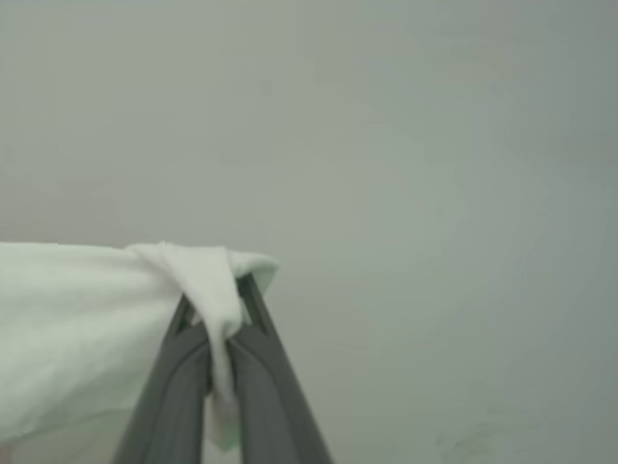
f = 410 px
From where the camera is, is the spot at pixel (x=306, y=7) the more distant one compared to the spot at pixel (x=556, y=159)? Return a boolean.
False
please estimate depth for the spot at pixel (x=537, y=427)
51.1 centimetres from the camera.
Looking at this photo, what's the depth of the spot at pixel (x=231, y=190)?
The spot at pixel (x=231, y=190) sits about 38.5 centimetres away.
